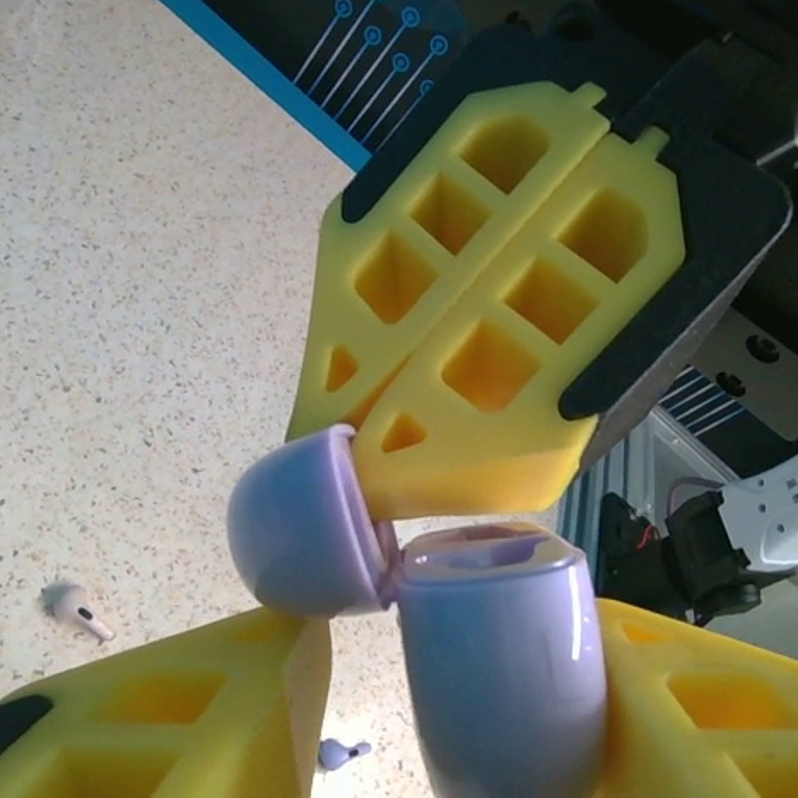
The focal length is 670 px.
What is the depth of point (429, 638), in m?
0.065
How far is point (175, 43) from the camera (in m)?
0.590
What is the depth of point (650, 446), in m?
0.783
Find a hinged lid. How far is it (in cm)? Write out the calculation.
Location: (303, 527)
Opposite edges: (280, 448), (329, 617)
Apparent size = √((329 - 280)² + (617 - 448)²) = 176 px
Physical size ≈ 1.9 cm
Depth = focal length · physical size / apparent size = 670 · 1.9 / 176 = 7.2 cm
